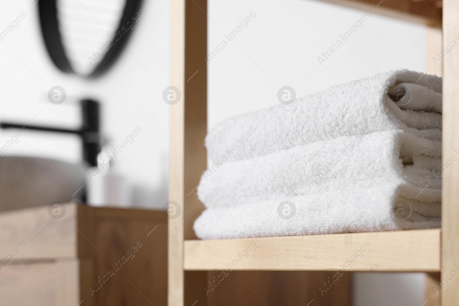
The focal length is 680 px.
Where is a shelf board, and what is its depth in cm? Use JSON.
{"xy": [321, 252], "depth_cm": 86.0}
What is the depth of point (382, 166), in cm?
82.5
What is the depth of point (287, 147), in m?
0.98
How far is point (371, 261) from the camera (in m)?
0.81
